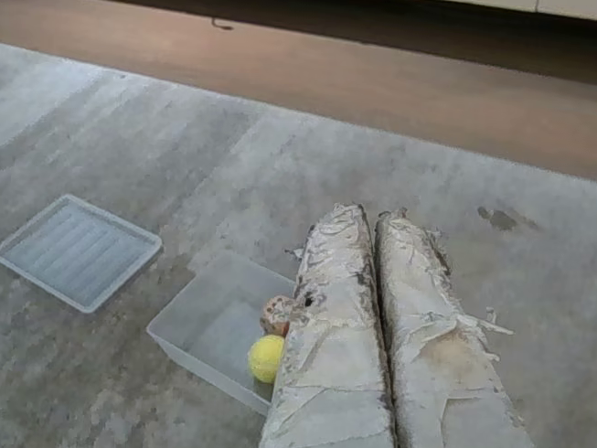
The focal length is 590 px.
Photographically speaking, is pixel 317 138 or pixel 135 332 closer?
pixel 135 332

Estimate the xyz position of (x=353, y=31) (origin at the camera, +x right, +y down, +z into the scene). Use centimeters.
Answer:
(13.7, -48.0, 150.2)

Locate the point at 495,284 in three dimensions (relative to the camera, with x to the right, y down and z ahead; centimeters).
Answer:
(29.9, 9.4, 88.2)

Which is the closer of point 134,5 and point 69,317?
point 69,317

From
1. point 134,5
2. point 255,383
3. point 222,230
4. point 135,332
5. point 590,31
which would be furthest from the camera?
point 134,5

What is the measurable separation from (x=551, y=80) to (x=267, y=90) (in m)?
0.620

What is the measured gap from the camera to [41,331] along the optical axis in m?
0.927

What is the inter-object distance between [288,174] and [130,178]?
316 mm

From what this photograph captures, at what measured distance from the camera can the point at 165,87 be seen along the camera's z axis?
4.646ft

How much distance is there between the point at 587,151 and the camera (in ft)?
3.544

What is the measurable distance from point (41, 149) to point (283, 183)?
558mm

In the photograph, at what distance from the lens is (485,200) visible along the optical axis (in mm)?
1014

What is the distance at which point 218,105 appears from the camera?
4.362 feet

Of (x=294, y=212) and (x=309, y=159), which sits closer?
(x=294, y=212)

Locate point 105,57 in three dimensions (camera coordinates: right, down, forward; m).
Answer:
(-0.499, -0.428, 1.563)

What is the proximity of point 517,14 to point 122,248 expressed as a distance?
1099 mm

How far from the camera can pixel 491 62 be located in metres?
1.332

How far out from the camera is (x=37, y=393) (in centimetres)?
84.5

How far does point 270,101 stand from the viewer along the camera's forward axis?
4.322 feet

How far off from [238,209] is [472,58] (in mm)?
679

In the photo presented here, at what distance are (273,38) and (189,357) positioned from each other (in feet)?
3.252

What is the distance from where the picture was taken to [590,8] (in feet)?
3.884

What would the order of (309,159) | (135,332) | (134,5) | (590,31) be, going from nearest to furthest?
(135,332)
(309,159)
(590,31)
(134,5)
